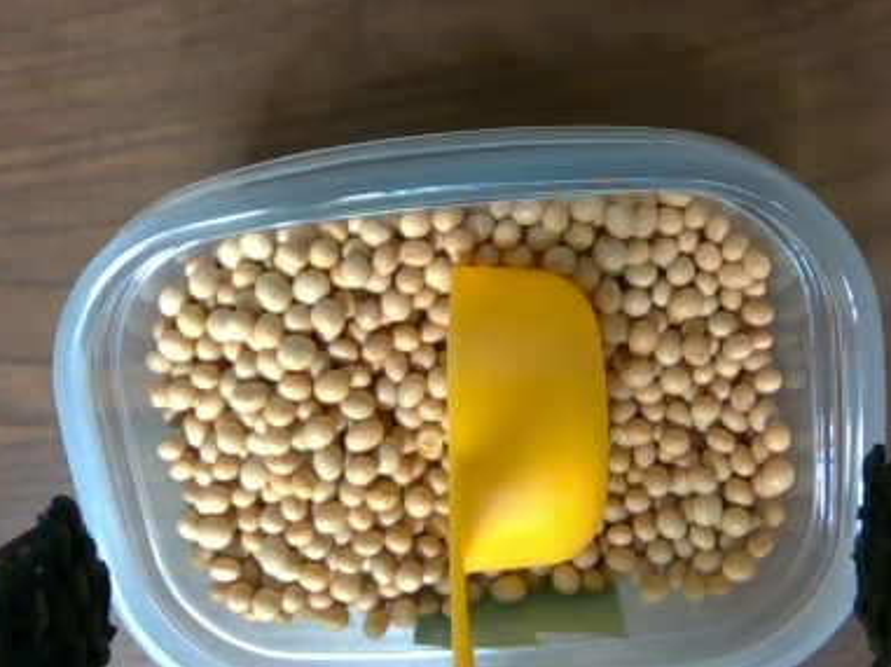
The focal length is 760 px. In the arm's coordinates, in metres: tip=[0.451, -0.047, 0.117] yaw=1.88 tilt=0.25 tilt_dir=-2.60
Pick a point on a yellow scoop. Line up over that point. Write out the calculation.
Yellow scoop: pixel (525, 375)
Where the gripper would land: (470, 411)
Error right in the image ≈ 0.010 m
Error up in the image ≈ 0.006 m
Image right, in the arm's axes = (cos(yaw), sin(yaw)) = (cos(1.88), sin(1.88)) = (-0.304, 0.953)
Image up, in the arm's axes = (-sin(yaw), cos(yaw)) = (-0.953, -0.304)
Move = error right × image right + error up × image up = 0.010 × (-0.304, 0.953) + 0.006 × (-0.953, -0.304) = (-0.009, 0.008) m
Goal = tip + move = (0.451, -0.047) + (-0.009, 0.008) = (0.442, -0.039) m
Distance to move = √((-0.009)² + 0.008²) = 0.012 m
Already lined up (within 0.02 m)? 0.012 < 0.02, so yes
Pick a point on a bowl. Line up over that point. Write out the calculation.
Bowl: pixel (698, 649)
Where the gripper would land: (470, 411)
Error right in the image ≈ 0.048 m
Error up in the image ≈ -0.055 m
Image right, in the arm's axes = (cos(yaw), sin(yaw)) = (cos(1.88), sin(1.88)) = (-0.304, 0.953)
Image up, in the arm's axes = (-sin(yaw), cos(yaw)) = (-0.953, -0.304)
Move = error right × image right + error up × image up = 0.048 × (-0.304, 0.953) + (-0.055) × (-0.953, -0.304) = (0.038, 0.062) m
Goal = tip + move = (0.451, -0.047) + (0.038, 0.062) = (0.489, 0.015) m
Distance to move = √(0.038² + 0.062²) = 0.073 m
Already lined up (within 0.02 m)? 0.073 ≥ 0.02, so no
